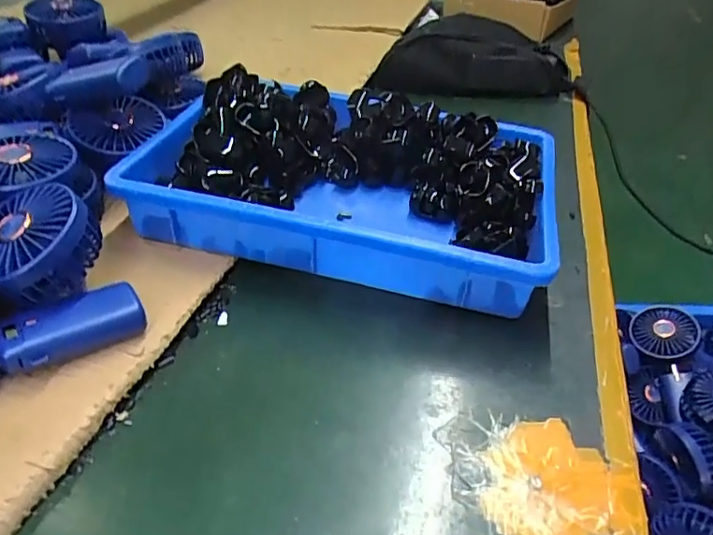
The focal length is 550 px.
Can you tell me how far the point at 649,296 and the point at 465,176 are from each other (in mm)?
1383

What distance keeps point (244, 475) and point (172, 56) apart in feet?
1.57

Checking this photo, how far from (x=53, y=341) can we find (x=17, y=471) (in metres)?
0.08

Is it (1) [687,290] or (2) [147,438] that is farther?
(1) [687,290]

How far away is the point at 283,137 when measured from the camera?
0.55m

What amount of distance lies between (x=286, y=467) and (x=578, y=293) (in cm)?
28.7

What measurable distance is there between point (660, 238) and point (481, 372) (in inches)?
57.53

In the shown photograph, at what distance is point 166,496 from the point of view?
0.33 meters

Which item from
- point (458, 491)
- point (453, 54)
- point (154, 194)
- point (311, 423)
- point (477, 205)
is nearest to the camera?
point (458, 491)

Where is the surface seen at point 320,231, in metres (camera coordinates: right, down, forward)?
(-0.028, -0.028, 0.419)

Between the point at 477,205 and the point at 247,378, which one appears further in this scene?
the point at 477,205

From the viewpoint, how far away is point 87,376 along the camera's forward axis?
0.37m

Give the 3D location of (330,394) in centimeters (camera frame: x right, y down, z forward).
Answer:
(-1.8, 8.9, 38.5)

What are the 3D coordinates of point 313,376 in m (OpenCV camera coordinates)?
(-0.031, 0.080, 0.400)

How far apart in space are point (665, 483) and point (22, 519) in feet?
2.06

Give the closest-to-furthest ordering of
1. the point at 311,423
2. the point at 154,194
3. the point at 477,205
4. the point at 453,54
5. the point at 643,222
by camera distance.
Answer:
the point at 311,423
the point at 154,194
the point at 477,205
the point at 453,54
the point at 643,222

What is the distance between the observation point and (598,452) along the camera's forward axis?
0.35 m

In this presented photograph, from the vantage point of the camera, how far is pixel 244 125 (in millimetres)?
550

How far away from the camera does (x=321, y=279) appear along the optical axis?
46.2 cm

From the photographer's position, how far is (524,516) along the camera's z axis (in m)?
0.32

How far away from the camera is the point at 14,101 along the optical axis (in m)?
0.52

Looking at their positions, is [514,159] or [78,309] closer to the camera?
[78,309]

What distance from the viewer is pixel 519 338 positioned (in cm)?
43.2
